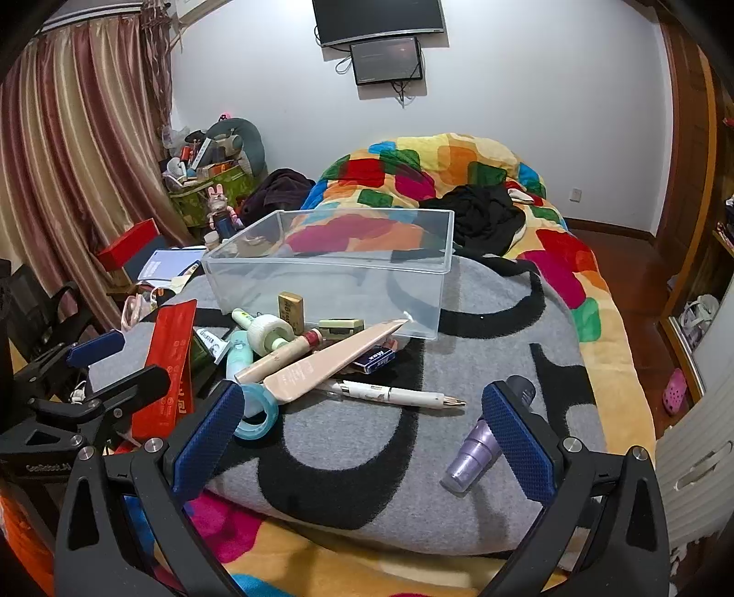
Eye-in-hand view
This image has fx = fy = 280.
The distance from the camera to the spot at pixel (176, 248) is 85.9 cm.
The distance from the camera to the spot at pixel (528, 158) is 131.4 cm.
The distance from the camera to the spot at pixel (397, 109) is 132.9 cm.
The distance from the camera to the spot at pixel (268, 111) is 142.8 cm.
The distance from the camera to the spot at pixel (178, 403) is 15.7 cm.
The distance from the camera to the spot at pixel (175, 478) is 5.4 cm.
